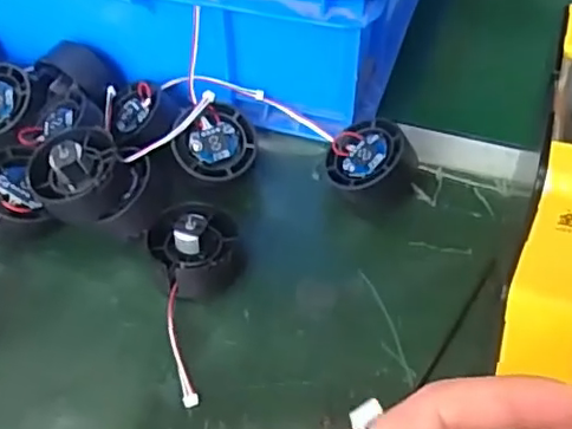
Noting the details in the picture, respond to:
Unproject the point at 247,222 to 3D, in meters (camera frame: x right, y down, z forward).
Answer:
(-0.024, 0.005, 0.437)

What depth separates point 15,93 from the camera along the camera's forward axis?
469 millimetres

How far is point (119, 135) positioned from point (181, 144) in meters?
0.048

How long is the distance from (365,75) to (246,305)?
0.203 metres

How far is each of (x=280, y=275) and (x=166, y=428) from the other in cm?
11.0

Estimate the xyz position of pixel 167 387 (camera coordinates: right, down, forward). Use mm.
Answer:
(-60, 87, 354)

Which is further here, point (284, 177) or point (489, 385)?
point (284, 177)

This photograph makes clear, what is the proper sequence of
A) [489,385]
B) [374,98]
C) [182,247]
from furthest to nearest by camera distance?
[374,98], [182,247], [489,385]

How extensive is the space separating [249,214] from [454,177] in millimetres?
134

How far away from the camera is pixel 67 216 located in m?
0.401

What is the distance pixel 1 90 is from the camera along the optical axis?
474mm

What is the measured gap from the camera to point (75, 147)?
15.38 inches

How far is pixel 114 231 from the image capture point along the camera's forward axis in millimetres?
412

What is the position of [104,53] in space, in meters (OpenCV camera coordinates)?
(-0.130, -0.115, 0.497)

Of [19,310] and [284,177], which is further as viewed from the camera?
[284,177]

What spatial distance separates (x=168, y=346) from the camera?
1.201 feet

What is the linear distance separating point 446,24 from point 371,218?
2.464ft

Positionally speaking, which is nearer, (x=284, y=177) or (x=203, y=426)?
(x=203, y=426)

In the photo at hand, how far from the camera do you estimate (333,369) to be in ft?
1.177

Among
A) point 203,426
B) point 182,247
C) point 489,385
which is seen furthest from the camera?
point 182,247

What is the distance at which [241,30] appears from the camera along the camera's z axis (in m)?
0.441

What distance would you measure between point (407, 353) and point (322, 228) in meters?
0.102

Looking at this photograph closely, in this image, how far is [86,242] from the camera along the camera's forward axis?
424 mm
